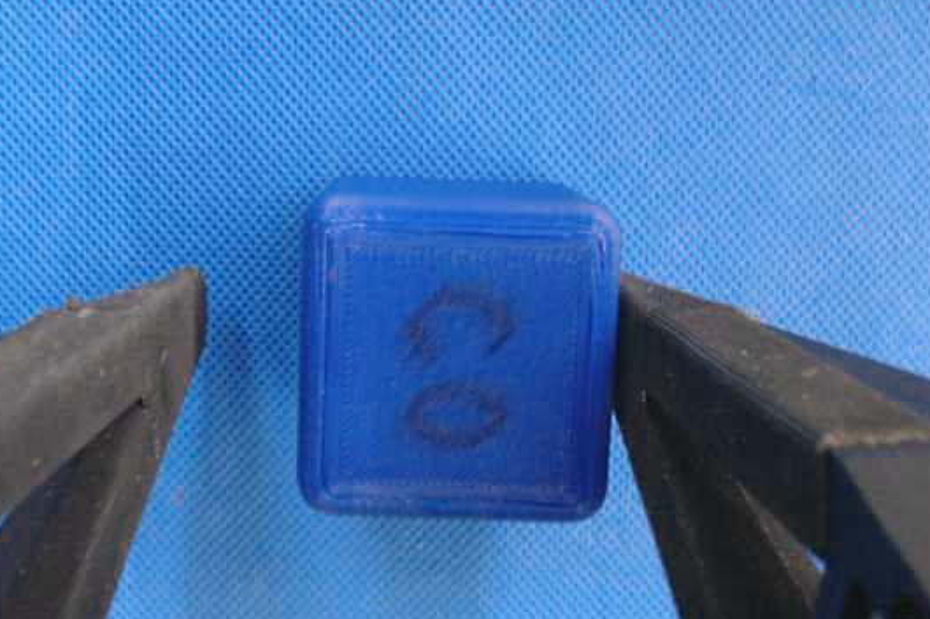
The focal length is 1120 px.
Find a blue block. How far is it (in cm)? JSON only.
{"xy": [457, 349], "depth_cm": 14.3}
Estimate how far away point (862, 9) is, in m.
0.175
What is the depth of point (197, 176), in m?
0.179
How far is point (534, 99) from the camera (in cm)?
17.7
